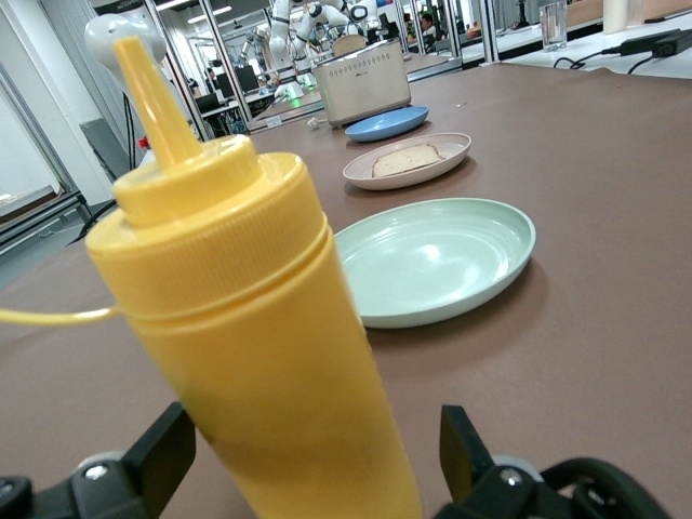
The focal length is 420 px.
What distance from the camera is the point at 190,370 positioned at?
0.103m

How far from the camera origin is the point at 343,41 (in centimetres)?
121.9

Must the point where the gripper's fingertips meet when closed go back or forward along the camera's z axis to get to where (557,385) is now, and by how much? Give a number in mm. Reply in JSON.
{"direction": "forward", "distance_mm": 60}

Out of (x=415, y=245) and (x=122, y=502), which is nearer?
(x=122, y=502)

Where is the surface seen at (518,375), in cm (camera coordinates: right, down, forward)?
(9.7, 6.5, 23.7)

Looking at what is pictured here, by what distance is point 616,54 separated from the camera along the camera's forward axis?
1.047 m

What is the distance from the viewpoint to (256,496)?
0.133 meters

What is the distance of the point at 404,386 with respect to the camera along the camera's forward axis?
25.5cm

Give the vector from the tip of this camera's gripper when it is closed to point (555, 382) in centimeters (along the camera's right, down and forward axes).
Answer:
(12.3, 0.6, 6.2)

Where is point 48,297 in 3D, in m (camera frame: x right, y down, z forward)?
(-0.437, 0.053, 0.603)

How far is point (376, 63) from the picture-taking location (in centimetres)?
112.9

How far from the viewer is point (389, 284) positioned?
1.174 feet

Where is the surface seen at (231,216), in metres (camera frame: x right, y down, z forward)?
(-0.025, -0.010, 0.091)

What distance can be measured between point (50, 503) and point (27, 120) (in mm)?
2152

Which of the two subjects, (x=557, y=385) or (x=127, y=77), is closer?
(x=127, y=77)

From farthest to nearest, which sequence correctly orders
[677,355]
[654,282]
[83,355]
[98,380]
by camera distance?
[83,355], [98,380], [654,282], [677,355]

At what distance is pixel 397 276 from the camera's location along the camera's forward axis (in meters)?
0.367

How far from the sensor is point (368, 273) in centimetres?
38.5

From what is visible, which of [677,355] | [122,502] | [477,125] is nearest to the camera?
[122,502]

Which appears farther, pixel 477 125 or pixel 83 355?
pixel 477 125

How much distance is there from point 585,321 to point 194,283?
0.249 metres

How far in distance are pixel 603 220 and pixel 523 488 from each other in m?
0.329

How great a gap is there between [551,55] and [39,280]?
1.538m

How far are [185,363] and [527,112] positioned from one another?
2.641 feet

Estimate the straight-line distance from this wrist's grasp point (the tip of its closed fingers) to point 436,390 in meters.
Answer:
0.104

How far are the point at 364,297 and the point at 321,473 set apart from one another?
0.743ft

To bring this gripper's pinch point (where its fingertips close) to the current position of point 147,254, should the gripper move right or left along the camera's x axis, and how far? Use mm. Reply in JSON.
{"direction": "left", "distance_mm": 32}
